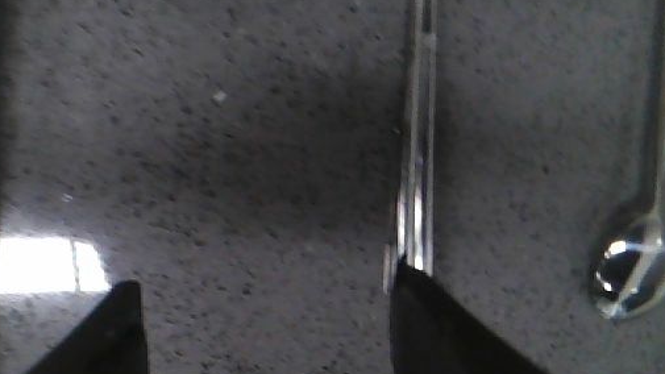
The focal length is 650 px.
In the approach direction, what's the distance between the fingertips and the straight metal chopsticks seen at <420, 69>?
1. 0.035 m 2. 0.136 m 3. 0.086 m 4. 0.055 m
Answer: 2
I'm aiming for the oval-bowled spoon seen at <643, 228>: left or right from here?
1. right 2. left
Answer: 1
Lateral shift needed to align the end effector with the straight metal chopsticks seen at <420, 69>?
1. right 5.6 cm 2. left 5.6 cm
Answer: 1
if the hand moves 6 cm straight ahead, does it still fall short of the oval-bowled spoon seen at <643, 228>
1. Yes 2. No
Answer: 1
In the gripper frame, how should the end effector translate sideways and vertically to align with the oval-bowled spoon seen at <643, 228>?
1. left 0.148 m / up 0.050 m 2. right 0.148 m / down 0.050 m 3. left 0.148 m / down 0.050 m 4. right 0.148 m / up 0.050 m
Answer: 2
